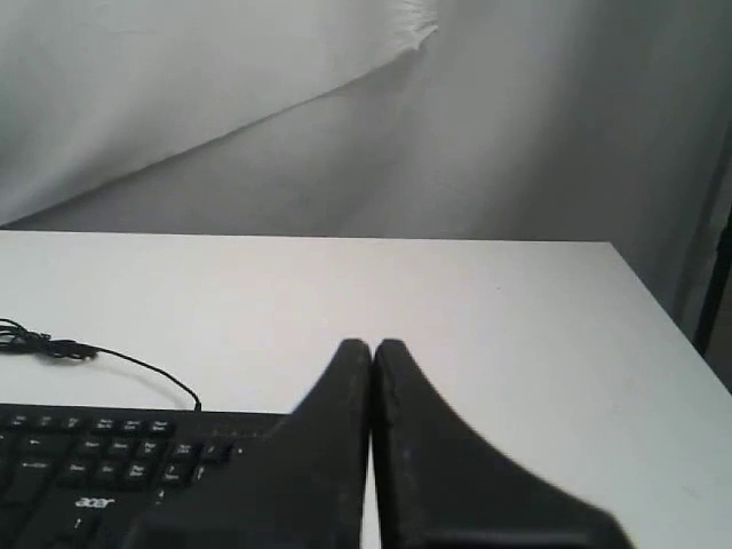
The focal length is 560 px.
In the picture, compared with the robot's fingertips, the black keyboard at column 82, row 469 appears lower.
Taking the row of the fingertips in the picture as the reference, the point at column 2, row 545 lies below it.
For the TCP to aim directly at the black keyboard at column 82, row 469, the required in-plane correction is 18.0 centimetres left and 18.5 centimetres down.
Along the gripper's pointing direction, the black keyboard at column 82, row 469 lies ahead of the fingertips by 19.5 centimetres.
